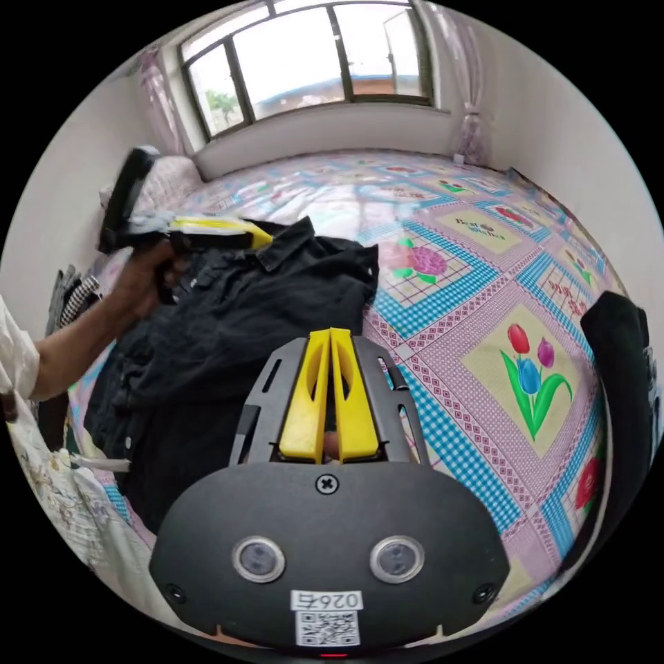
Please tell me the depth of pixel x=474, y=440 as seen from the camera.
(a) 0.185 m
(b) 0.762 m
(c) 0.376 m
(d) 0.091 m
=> (a)
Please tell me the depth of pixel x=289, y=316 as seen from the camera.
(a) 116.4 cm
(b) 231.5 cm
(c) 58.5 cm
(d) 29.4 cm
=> (d)
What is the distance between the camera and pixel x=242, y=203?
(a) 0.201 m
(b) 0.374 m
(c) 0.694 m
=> (c)
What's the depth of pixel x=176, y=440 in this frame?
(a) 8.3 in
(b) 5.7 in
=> (a)
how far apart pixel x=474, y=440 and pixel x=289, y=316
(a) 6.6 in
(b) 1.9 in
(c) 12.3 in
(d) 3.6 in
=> (c)
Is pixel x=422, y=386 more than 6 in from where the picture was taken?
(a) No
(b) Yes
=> (b)
